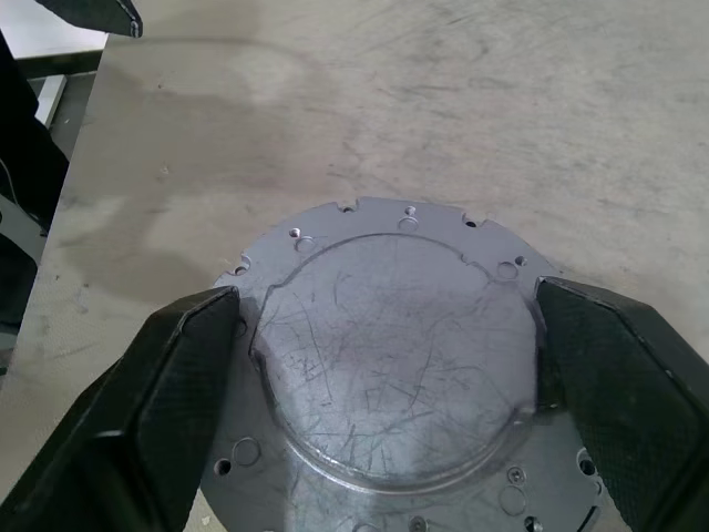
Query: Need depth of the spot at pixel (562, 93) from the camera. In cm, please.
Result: 18.9 cm
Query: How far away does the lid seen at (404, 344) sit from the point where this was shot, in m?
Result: 0.089 m
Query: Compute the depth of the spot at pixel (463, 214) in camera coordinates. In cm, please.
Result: 11.1 cm
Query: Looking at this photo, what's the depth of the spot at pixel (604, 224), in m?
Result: 0.149 m
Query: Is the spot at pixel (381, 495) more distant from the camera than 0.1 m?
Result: no
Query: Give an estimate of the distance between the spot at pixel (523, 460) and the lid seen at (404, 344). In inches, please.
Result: 1.2 in
